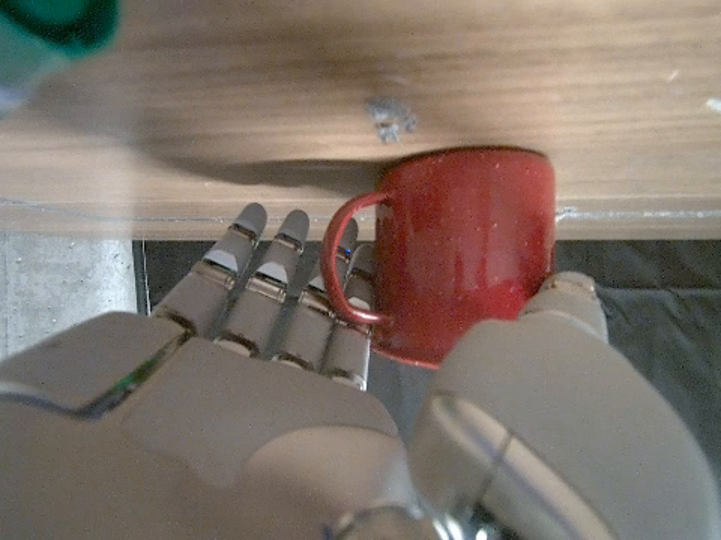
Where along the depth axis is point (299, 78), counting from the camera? 3.3 in.
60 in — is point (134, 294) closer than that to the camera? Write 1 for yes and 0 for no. 1
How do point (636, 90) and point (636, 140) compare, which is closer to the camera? Point (636, 90).
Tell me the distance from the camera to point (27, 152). 5.0 in.
